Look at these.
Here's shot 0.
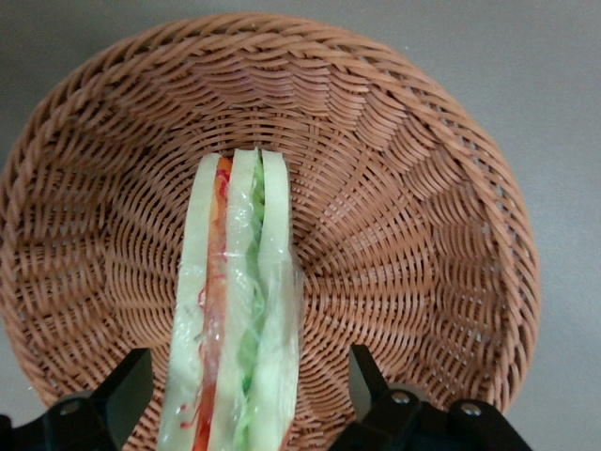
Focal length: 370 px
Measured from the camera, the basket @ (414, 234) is 21.6 cm away.
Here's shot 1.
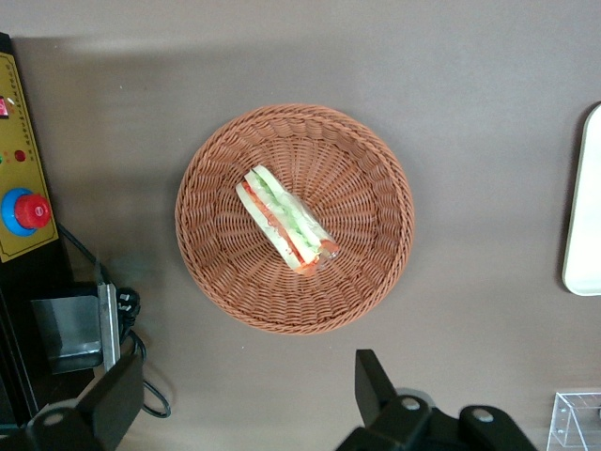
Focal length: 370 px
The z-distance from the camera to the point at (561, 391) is 56.4 cm.
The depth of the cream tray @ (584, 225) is 49.1 cm.
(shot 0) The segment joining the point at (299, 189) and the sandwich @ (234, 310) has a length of 9.5 cm.
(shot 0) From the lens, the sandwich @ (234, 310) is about 14.4 cm away.
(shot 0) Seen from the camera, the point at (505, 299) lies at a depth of 18.4 cm.
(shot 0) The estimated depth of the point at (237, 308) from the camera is 14.5 cm.
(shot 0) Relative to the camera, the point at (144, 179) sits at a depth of 21.9 cm.
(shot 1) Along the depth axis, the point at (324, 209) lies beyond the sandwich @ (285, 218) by 7.8 cm.
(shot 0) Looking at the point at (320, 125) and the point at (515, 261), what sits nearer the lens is the point at (515, 261).
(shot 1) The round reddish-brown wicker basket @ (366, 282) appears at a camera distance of 48.2 cm.
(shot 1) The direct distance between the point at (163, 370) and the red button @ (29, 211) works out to 29.9 cm.
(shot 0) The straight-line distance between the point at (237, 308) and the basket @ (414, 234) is 12.0 cm.
